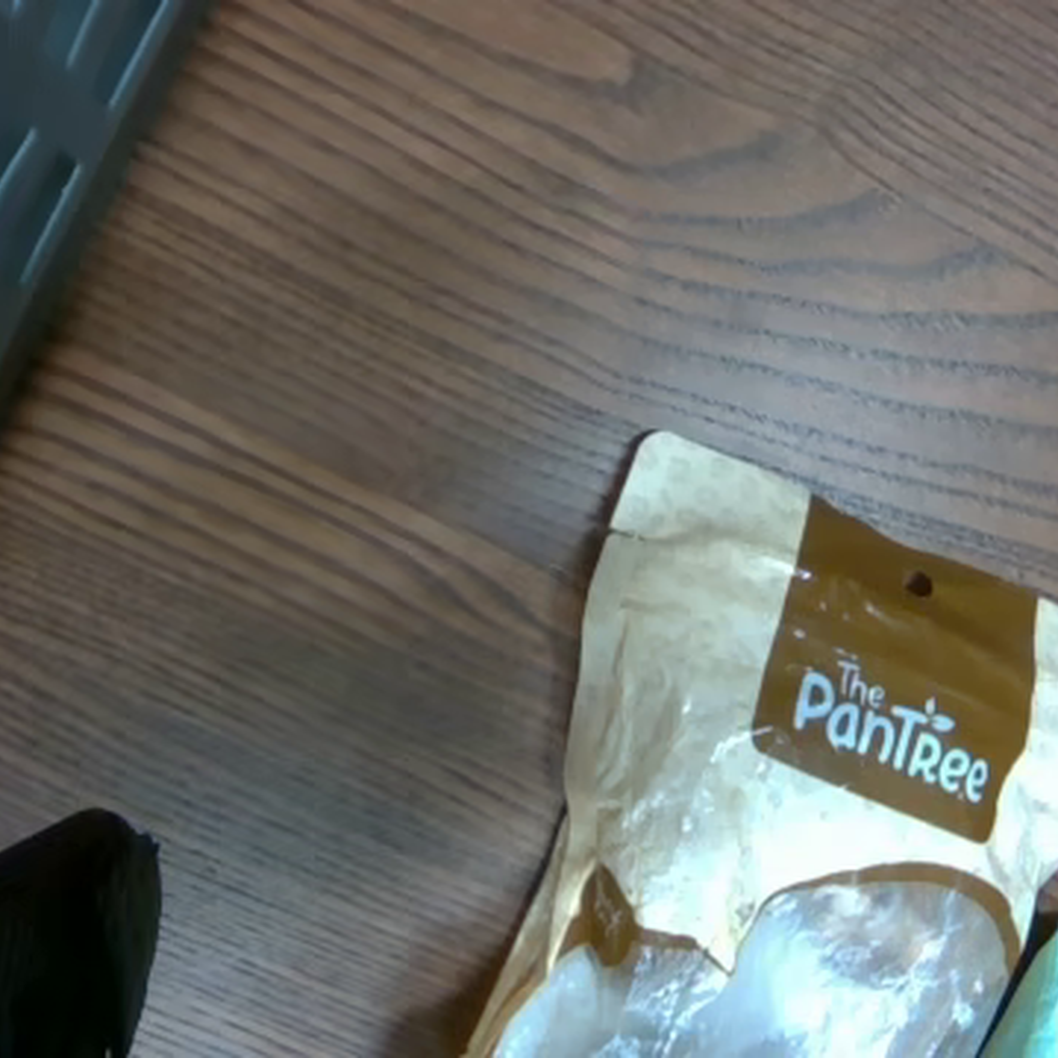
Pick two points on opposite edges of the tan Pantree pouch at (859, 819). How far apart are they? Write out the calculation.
Actual size ≈ 12.4 cm
Edge pixels: (571, 744), (1054, 871)
Size in the image = √((1054 - 571)² + (871 - 744)²) = 499 px
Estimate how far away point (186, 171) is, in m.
0.22
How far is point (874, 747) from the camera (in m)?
0.21
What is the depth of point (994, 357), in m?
0.24
